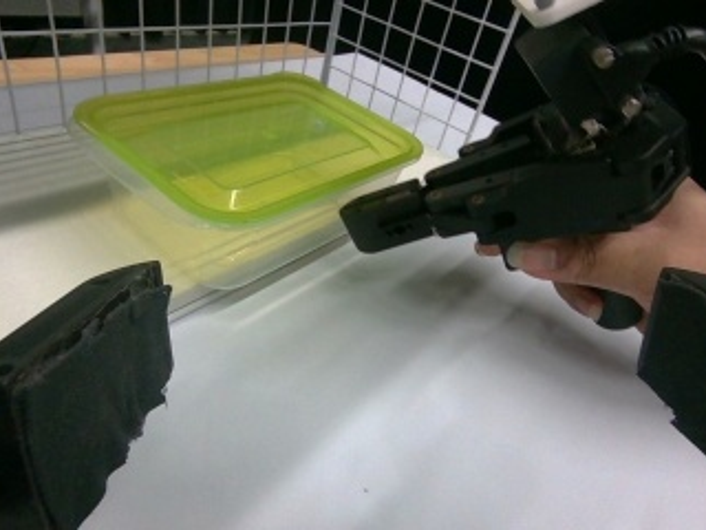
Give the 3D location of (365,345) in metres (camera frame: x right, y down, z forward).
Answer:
(0.006, 0.039, 0.230)

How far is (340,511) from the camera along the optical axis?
16.7cm

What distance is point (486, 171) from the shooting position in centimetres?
21.9

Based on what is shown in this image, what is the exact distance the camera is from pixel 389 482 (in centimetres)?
18.0

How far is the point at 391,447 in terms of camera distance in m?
0.19

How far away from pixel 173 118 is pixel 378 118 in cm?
11.2

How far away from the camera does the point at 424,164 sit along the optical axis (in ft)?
1.21

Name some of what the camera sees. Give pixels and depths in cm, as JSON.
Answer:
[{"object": "container", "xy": [243, 142], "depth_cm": 27.2}]

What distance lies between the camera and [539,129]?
205mm

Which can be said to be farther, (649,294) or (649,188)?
(649,294)

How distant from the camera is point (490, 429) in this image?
209 millimetres

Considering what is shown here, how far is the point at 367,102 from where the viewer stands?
46.3 centimetres

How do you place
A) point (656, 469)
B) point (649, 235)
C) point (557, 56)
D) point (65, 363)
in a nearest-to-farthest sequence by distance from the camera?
point (65, 363), point (557, 56), point (649, 235), point (656, 469)

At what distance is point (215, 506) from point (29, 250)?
13.6cm

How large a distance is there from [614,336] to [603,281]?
0.335 feet

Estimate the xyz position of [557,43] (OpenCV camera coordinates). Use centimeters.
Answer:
(7.2, -7.8, 16.7)

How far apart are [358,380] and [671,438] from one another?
158 mm
